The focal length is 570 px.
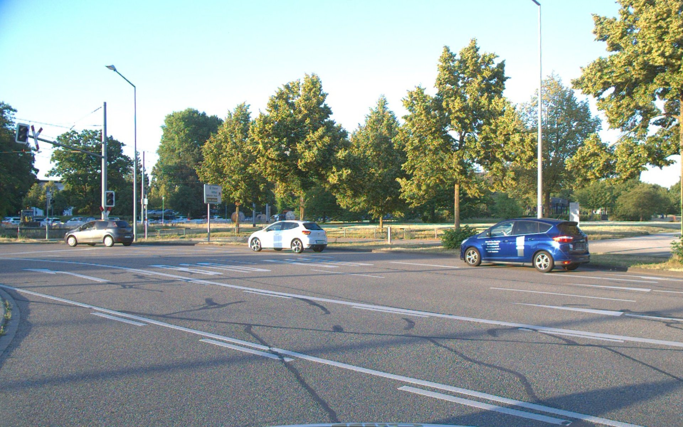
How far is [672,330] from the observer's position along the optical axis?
817cm

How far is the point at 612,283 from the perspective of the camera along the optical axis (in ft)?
47.4

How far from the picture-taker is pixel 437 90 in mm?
25680

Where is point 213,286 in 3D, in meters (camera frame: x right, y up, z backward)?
(-2.94, -1.61, -12.62)

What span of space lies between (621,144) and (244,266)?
45.4ft

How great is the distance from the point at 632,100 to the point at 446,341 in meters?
19.3

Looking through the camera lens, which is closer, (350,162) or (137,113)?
(350,162)

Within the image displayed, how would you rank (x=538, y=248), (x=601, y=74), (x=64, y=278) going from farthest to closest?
(x=601, y=74)
(x=538, y=248)
(x=64, y=278)

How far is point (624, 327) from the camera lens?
8408 mm

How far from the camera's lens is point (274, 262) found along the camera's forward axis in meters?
19.9

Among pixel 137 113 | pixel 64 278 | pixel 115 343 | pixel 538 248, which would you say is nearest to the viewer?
pixel 115 343

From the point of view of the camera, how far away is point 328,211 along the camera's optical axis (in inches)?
3132

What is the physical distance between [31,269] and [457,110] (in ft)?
55.9

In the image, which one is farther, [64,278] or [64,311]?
[64,278]

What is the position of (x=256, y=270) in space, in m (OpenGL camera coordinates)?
(-2.68, -1.69, -16.96)

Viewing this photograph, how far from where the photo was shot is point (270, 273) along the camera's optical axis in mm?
15828

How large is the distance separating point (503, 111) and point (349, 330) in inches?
789

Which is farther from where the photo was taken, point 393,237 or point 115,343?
point 393,237

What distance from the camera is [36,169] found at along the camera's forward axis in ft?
199

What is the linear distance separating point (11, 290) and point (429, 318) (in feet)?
28.6

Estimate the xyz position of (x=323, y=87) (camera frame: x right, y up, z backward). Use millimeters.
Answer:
(-1410, 6984, -34398)

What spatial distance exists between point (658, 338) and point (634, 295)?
4.69 m

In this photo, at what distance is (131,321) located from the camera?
8.33 meters
